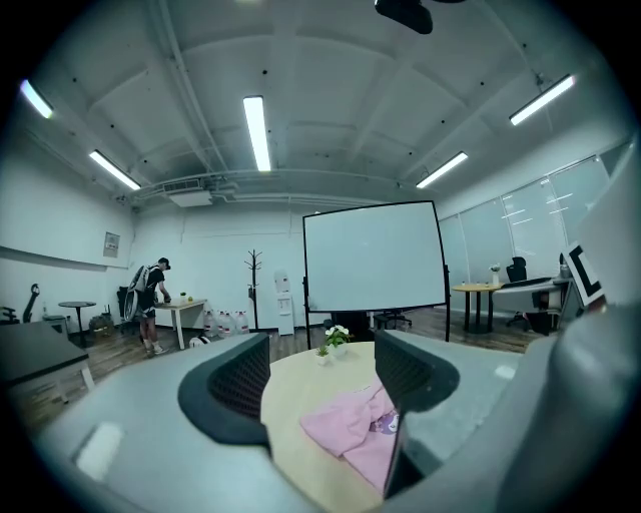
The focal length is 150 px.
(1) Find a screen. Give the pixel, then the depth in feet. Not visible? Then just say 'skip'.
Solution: (x=373, y=255), 4.0 ft
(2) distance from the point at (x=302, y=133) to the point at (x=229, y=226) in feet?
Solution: 8.0 ft.
